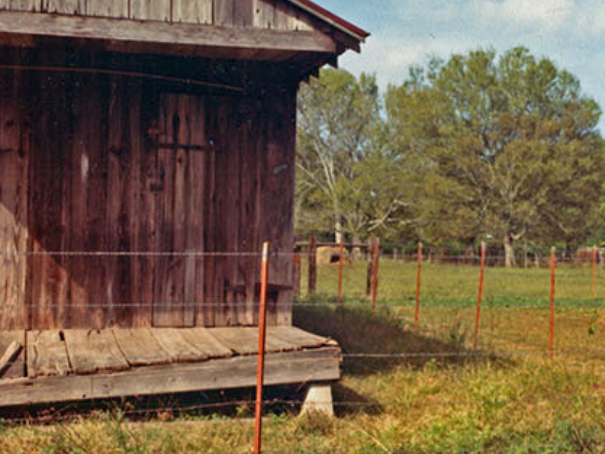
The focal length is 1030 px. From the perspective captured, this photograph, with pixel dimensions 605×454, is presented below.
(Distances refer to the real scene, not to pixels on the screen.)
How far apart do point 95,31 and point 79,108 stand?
4.83 feet

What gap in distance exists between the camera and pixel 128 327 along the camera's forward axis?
10698 mm

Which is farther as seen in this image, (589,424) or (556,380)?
(556,380)

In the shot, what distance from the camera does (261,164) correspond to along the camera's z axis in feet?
35.6

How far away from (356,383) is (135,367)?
253 cm

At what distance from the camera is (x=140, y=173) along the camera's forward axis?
35.1 feet

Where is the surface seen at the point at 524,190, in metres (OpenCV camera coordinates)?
(10.66, -1.74, 48.35)

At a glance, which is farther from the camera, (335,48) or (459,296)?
(459,296)

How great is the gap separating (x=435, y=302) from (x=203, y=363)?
10.7 meters

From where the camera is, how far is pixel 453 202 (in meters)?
49.2

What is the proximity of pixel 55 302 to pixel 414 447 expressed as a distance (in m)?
4.48

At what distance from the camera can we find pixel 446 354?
11282 millimetres

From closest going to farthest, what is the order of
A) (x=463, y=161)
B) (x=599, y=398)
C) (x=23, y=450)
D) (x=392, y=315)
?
(x=23, y=450)
(x=599, y=398)
(x=392, y=315)
(x=463, y=161)

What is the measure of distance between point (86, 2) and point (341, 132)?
45263 mm

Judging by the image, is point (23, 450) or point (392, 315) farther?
point (392, 315)

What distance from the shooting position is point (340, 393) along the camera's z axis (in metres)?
10.1

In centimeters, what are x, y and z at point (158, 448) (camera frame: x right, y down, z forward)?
(-98, 160, 779)

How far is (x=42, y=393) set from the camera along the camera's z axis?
8.71 metres

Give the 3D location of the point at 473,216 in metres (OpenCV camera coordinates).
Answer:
(8.27, -0.48, 48.87)

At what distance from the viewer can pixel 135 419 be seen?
9.34 m

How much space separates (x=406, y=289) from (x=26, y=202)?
1749 cm

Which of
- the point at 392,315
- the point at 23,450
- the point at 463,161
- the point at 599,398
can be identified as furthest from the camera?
the point at 463,161

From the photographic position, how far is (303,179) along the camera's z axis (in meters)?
53.0
